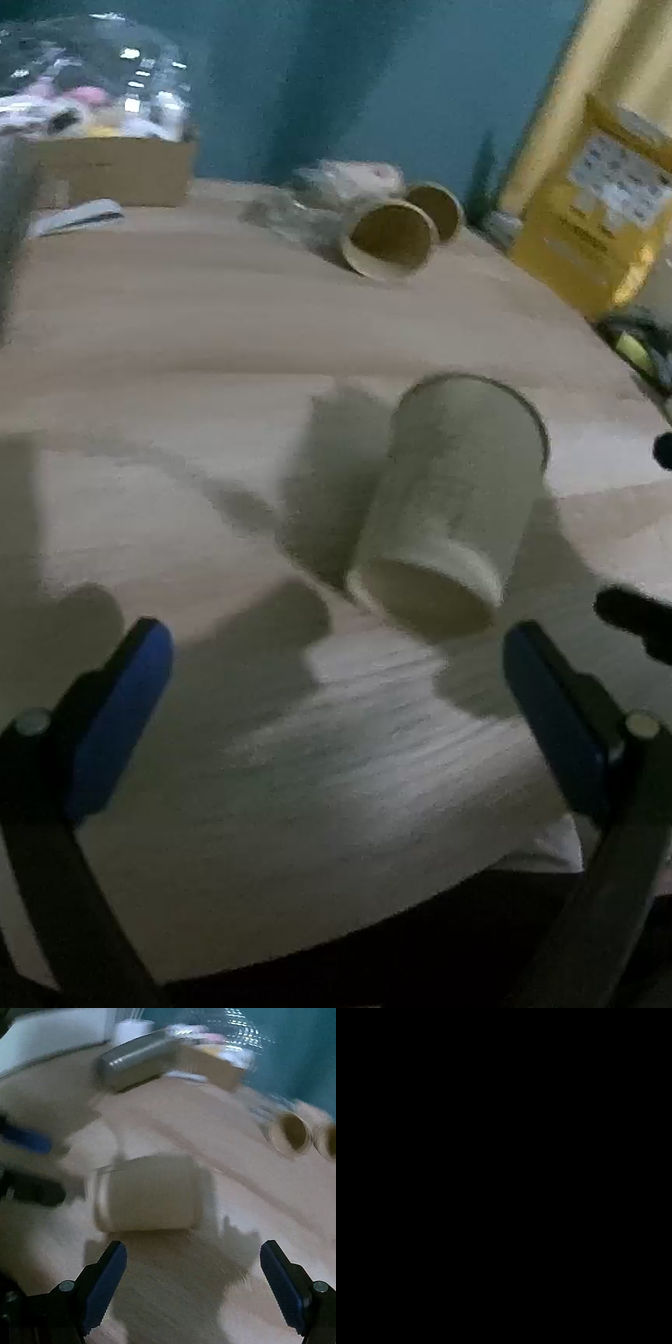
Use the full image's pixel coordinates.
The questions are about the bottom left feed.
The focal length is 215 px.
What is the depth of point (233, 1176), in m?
0.27
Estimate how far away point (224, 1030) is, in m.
0.41
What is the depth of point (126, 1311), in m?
0.14
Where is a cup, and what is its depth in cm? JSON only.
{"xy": [148, 1198], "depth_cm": 15.0}
